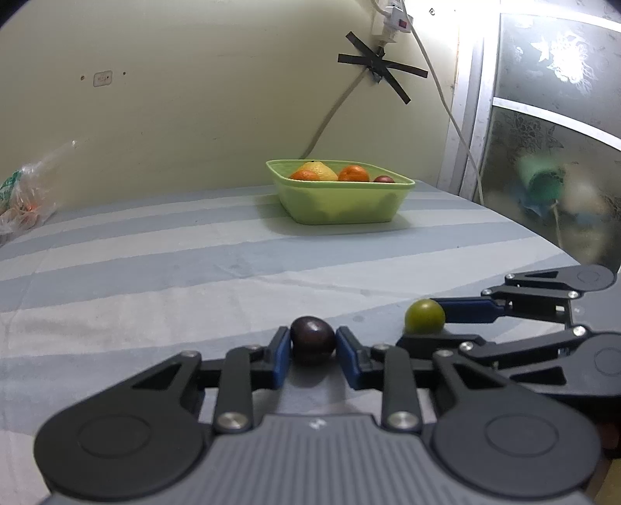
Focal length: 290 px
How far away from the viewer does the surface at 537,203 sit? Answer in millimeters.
I'd estimate 499 mm.
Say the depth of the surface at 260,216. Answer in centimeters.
I'd estimate 34.1 cm.
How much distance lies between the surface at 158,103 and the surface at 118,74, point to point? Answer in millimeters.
Straight line: 93 mm.
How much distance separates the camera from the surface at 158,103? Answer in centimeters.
Its depth is about 35.2 cm.
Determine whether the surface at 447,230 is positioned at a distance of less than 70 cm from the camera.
yes
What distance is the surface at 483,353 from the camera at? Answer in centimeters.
Somewhere near 11.5 cm.
